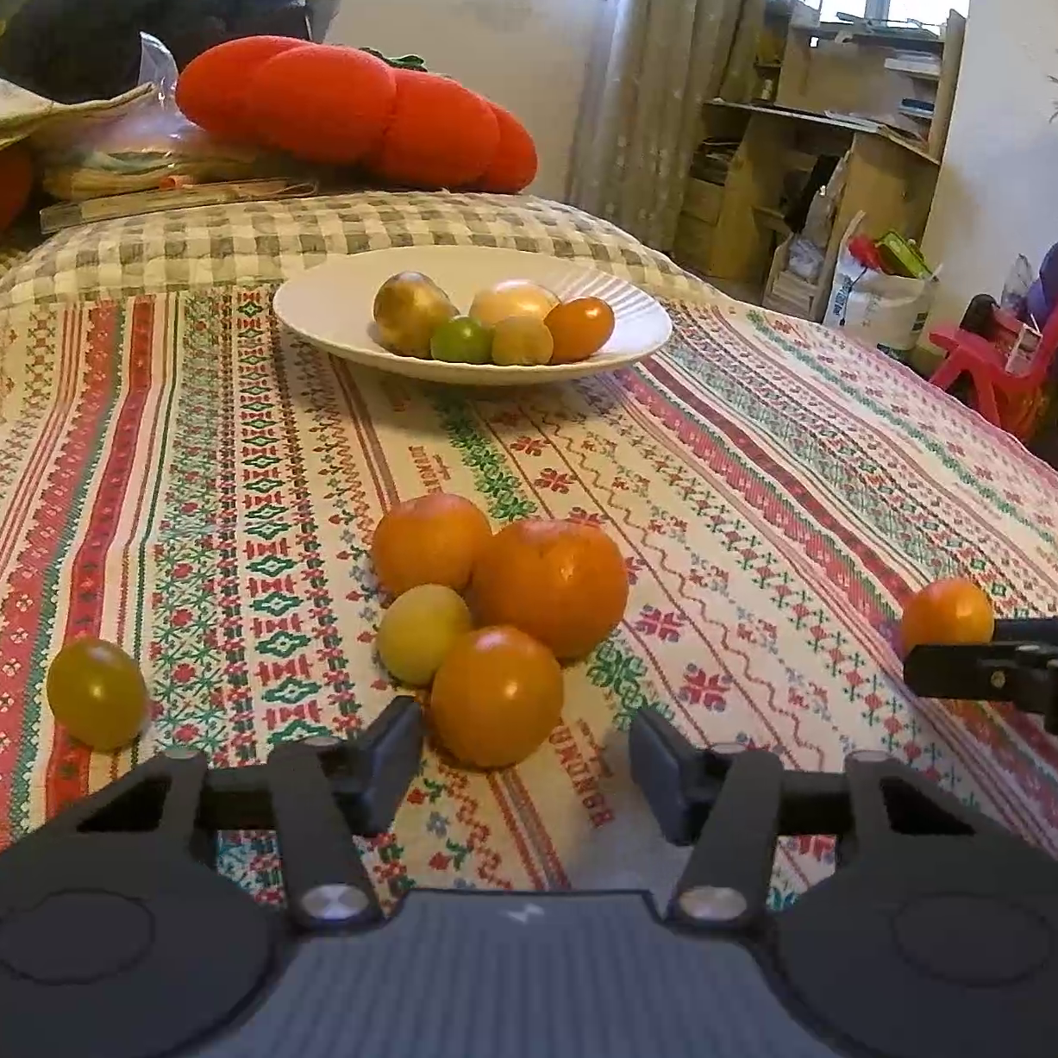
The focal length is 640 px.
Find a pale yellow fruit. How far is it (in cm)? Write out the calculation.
Location: (425, 634)
Edge pixels: (388, 674), (452, 589)
Size in the image = √((452 - 388)² + (674 - 589)²) = 106 px
True size ≈ 2.7 cm
Depth = focal length · true size / size in the image = 640 · 2.7 / 106 = 16.3 cm
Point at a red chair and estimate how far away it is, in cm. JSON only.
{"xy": [1042, 347], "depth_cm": 90.6}
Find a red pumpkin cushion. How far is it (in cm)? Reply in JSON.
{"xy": [356, 108], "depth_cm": 37.4}
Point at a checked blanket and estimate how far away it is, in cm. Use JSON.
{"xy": [201, 246], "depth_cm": 31.2}
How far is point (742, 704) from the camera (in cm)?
17.2
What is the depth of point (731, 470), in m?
0.281
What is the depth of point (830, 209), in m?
1.449
